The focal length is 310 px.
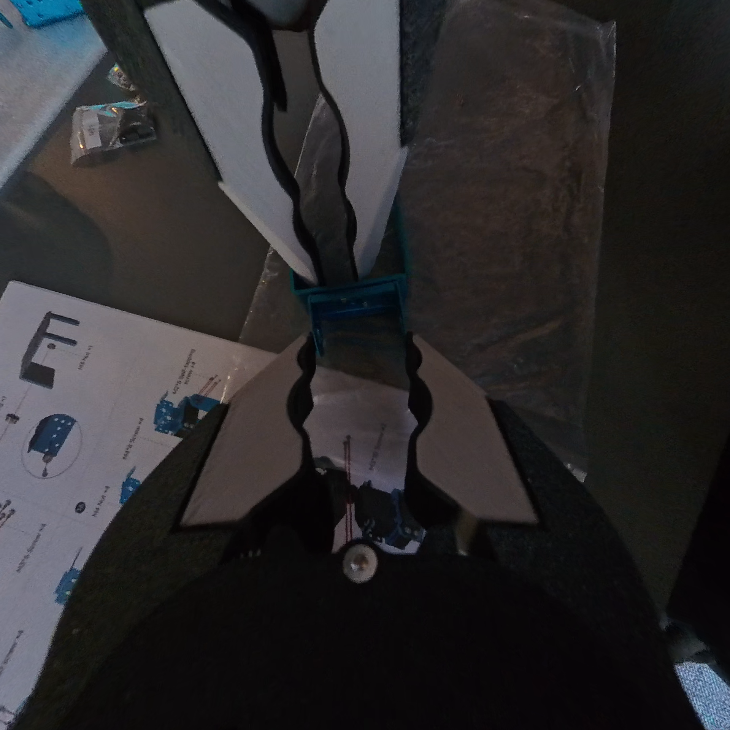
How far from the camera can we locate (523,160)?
0.177m

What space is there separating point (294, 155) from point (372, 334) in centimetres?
12.8

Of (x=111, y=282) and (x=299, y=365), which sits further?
(x=111, y=282)

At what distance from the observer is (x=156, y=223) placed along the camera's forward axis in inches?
7.43

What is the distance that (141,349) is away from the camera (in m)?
0.170

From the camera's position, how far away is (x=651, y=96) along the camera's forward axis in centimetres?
17.9

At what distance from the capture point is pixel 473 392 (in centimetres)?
9.7

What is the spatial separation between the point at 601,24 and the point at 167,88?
0.267 m

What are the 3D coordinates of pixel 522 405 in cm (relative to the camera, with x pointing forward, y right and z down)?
(14.7, 7.6, 2.0)

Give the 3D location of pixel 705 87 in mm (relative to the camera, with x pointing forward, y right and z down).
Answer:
(177, 197, -161)

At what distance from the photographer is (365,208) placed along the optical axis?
0.120 m

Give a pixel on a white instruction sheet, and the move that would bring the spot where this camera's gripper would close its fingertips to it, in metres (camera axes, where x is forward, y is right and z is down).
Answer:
[99,375], offset (0.016, -0.147, 0.020)

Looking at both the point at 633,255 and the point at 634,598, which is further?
the point at 633,255

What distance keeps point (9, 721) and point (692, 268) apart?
377 mm

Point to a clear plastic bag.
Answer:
(494,237)

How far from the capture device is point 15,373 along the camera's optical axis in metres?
0.173

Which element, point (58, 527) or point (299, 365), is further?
point (58, 527)

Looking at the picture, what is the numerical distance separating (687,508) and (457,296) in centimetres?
13.7

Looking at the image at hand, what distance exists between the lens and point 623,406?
5.65 inches
